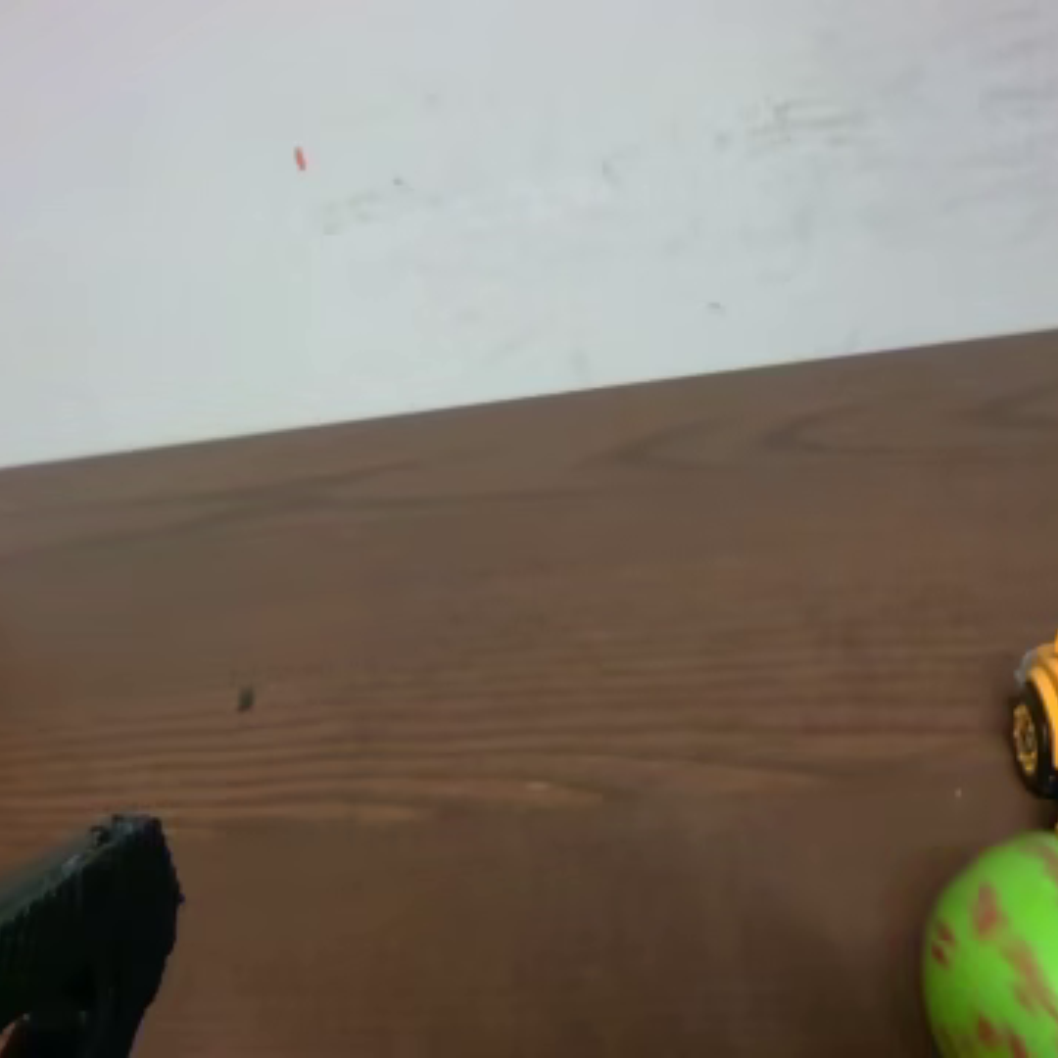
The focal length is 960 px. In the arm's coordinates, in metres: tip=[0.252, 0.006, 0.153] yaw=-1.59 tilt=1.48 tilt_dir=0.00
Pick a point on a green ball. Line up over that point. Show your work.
Green ball: at (1003, 971)
Spot straight below the gripper: below the picture
Error right in the picture ~ 0.068 m
Error up in the picture ~ 0.059 m
Picture right, in the arm's axes = (cos(yaw), sin(yaw)) = (cos(-1.59), sin(-1.59)) = (-0.019, -1.000)
Picture up, in the arm's axes = (-sin(yaw), cos(yaw)) = (1.000, -0.019)
Move = error right * picture right + error up * picture up = 0.068 * (-0.019, -1.000) + 0.059 * (1.000, -0.019) = (0.058, -0.069) m
Target = tip + move = (0.252, 0.006) + (0.058, -0.069) = (0.310, -0.063) m
Length of the move = sqrt(0.058**2 + (-0.069)**2) = 0.090 m
Lined up before the move (within 0.02 m)? 0.090 >= 0.02, so no
